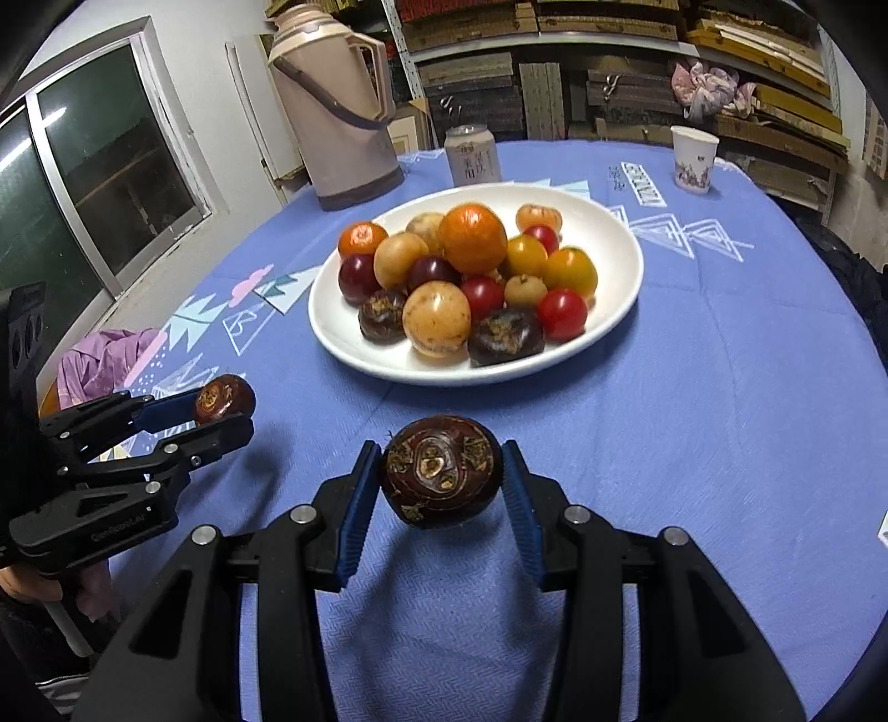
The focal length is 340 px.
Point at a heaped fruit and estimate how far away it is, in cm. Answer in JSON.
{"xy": [470, 231], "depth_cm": 19.4}
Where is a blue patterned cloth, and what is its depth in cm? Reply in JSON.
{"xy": [728, 412], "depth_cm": 14.2}
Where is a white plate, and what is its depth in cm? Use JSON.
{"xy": [590, 229], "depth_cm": 25.5}
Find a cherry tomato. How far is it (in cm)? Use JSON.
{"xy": [562, 311], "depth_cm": 18.0}
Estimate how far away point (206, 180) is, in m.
1.04
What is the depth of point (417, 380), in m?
0.17
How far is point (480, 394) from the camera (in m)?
0.20
